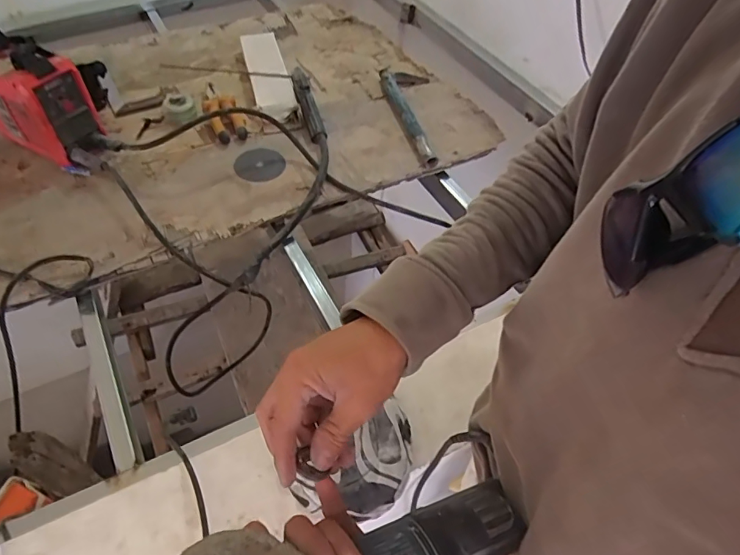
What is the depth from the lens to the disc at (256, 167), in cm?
88.2
